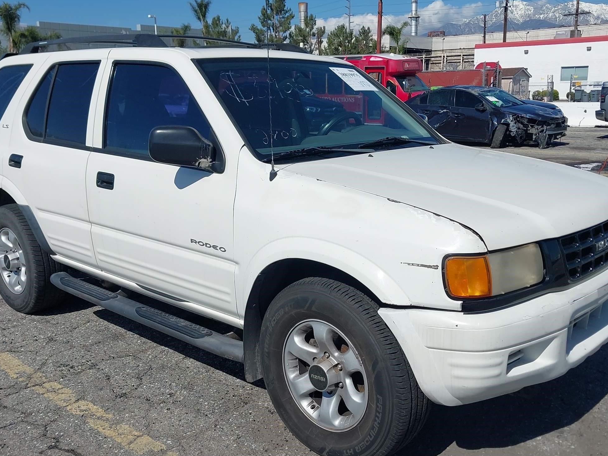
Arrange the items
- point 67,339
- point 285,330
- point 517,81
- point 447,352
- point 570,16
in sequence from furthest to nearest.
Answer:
point 570,16
point 517,81
point 67,339
point 285,330
point 447,352

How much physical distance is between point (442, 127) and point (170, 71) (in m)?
13.6

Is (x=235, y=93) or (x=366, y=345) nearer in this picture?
(x=366, y=345)

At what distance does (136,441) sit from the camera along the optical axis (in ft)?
10.8

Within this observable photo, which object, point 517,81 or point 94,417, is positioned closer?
point 94,417

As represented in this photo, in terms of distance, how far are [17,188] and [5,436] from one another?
199 centimetres

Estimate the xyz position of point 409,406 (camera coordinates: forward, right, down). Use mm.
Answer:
(2662, 437, 738)

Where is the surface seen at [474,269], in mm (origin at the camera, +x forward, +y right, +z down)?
(2523, 665, 164)

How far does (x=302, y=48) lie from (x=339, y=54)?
1424 inches

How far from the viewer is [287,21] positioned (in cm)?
3347

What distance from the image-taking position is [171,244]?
11.7ft

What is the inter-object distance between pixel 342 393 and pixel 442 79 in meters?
43.1

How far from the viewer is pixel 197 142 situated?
3215 millimetres

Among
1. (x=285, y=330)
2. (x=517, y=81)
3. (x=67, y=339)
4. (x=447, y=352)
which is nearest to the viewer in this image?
(x=447, y=352)

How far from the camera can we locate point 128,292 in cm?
456

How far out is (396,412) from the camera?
267 centimetres

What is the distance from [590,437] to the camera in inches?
125

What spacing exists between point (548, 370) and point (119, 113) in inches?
111

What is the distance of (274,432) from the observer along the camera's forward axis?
10.9 ft

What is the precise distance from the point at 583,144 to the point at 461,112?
3507 mm

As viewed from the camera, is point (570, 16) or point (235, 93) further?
point (570, 16)

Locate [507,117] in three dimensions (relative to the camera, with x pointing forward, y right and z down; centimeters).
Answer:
(1545, 483, -262)

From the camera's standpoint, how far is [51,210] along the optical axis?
14.7 feet
